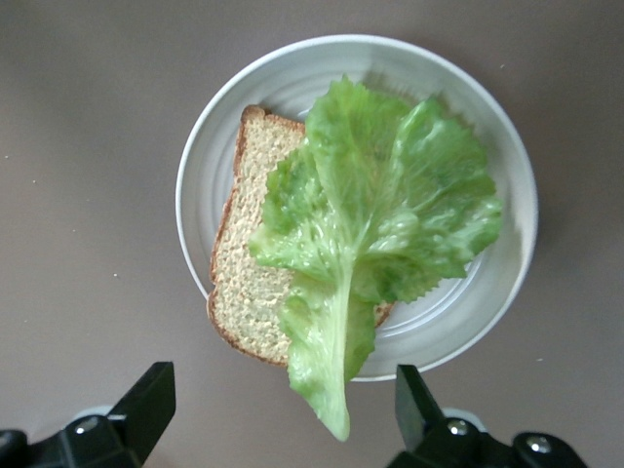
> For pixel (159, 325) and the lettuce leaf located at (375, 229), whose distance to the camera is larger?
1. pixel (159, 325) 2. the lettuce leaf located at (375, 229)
1
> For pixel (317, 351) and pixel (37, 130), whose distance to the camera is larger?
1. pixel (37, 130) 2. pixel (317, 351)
1
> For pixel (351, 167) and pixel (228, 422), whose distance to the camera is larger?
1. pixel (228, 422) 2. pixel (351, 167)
1
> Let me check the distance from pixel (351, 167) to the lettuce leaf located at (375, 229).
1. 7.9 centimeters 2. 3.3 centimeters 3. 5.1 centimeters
2
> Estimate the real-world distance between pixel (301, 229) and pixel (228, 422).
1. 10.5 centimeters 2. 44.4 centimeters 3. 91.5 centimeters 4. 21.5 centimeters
4
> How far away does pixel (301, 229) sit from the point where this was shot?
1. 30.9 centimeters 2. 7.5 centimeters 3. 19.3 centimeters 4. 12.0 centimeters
3
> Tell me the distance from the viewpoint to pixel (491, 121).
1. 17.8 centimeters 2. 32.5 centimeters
1
